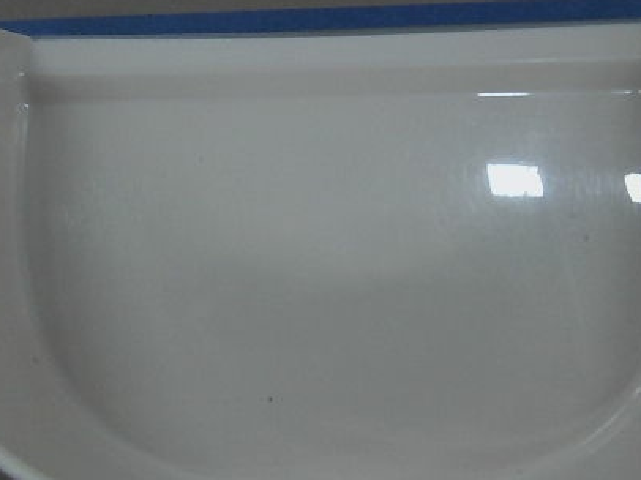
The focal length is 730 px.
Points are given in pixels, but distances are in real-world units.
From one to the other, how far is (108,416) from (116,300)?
0.034m

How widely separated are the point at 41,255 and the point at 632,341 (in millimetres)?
178

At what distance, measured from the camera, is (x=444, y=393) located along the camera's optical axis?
0.676ft

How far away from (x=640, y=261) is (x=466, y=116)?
6.9 cm

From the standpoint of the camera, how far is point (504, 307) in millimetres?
214

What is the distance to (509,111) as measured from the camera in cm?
23.7

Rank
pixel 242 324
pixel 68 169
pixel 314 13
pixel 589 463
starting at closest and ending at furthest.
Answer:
pixel 589 463 → pixel 242 324 → pixel 68 169 → pixel 314 13

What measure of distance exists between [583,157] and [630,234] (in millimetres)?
28

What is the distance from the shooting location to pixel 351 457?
0.661 ft

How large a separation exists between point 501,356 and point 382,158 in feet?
0.231

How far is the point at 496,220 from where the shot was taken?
8.80 inches

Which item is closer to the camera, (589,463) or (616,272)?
(589,463)

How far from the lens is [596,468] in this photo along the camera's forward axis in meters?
0.193

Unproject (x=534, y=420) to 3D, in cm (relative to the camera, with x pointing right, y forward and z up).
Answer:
(5.8, 20.3, -4.9)

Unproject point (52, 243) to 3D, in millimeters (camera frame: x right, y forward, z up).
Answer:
(-84, 230, -1)

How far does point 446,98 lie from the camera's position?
24.0 cm

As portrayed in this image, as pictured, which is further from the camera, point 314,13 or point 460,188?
point 314,13

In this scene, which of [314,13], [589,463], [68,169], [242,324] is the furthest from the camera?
[314,13]

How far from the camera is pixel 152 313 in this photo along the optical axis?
0.219 meters

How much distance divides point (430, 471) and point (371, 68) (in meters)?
0.127

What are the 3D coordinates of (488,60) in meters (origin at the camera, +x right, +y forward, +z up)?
(0.055, 0.241, 0.059)

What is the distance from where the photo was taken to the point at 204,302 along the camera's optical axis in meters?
0.219
